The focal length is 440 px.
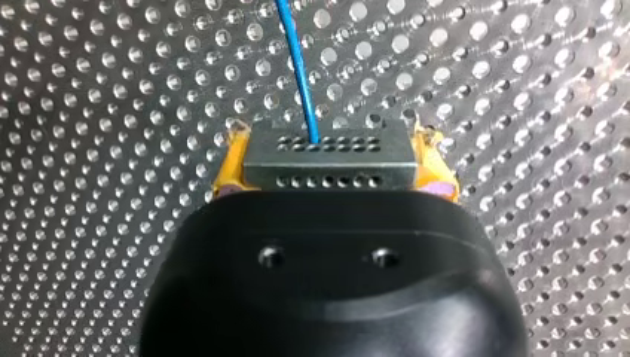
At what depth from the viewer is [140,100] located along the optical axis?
0.29 m

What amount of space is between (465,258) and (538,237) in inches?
8.75

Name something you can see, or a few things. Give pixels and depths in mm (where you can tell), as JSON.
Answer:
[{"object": "connector", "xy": [327, 152], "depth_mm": 121}, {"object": "blue cable", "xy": [297, 67]}]

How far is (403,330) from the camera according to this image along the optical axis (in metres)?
0.07

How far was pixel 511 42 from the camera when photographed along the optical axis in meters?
0.23

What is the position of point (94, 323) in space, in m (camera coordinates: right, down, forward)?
(-0.196, 0.125, 0.398)

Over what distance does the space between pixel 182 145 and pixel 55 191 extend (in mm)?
120

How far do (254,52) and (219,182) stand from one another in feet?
0.52

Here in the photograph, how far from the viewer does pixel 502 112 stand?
245 mm

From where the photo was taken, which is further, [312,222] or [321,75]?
[321,75]

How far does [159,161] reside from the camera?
311 mm

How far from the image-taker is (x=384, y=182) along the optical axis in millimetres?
118

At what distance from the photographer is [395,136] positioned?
126mm

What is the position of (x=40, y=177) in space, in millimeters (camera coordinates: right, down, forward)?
(-206, -4, 337)

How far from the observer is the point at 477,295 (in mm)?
74

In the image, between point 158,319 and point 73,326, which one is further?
point 73,326

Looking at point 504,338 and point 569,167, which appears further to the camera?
point 569,167
